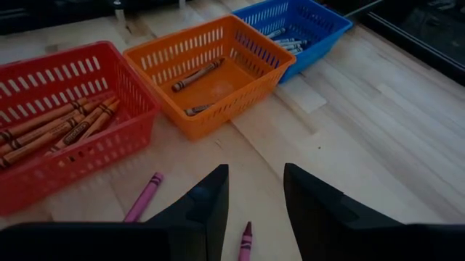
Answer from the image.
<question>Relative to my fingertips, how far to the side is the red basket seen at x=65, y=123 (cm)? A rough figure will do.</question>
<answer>17 left</answer>
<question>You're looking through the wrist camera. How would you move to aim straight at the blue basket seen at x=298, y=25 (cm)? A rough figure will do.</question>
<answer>10 right; 8 up</answer>
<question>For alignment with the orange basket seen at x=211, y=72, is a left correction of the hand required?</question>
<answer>Yes.</answer>
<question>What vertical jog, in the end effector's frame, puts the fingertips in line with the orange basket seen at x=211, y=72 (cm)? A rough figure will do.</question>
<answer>2 up</answer>
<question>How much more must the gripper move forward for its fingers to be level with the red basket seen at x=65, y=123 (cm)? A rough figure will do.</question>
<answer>12</answer>
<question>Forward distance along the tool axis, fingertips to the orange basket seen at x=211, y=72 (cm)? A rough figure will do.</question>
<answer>22</answer>
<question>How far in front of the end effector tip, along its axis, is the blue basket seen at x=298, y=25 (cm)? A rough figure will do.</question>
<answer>35</answer>
